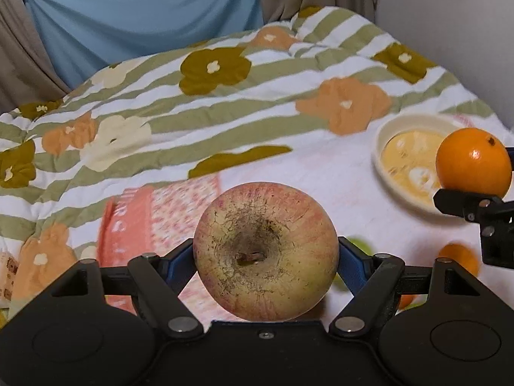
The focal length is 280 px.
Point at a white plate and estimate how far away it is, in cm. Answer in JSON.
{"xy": [442, 124], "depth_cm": 40.1}
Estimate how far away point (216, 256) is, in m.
0.120
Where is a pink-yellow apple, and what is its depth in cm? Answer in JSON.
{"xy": [266, 244], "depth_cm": 11.9}
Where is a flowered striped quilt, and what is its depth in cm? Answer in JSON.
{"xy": [213, 106], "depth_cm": 82.1}
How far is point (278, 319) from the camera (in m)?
0.116
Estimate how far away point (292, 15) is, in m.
1.179
